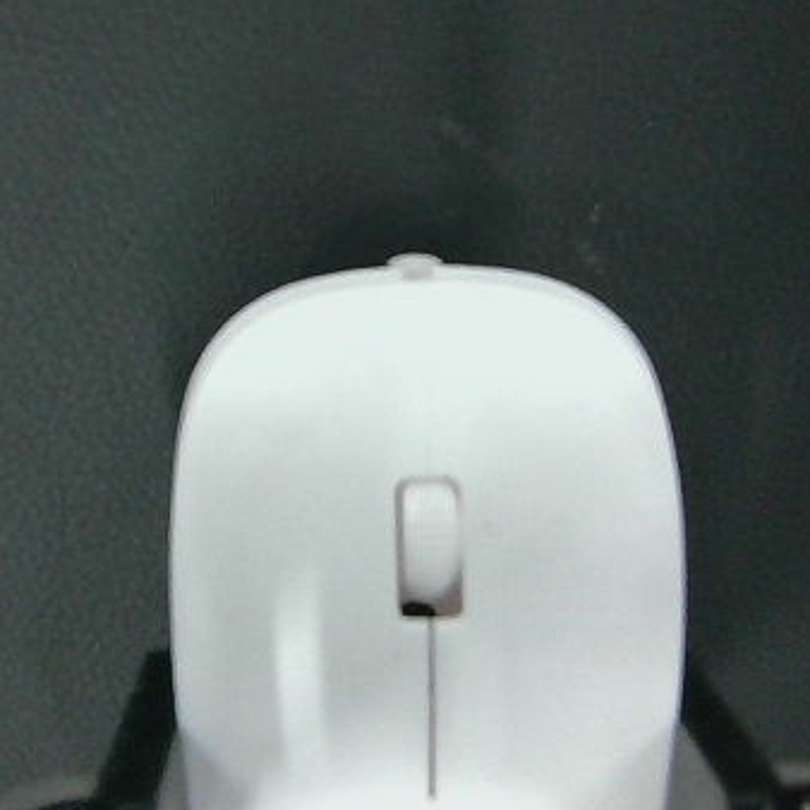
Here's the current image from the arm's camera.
Depth reading at the mouse in inches? Round it. Format: JSON
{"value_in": 5}
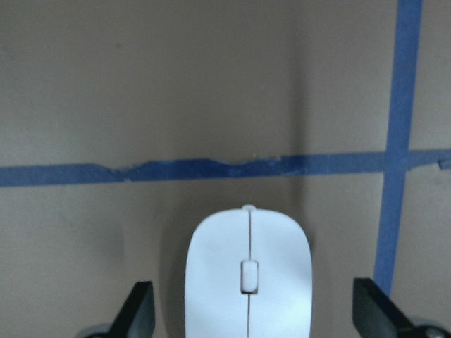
Depth reading at the mouse in inches? Round it. Format: JSON
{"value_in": 6}
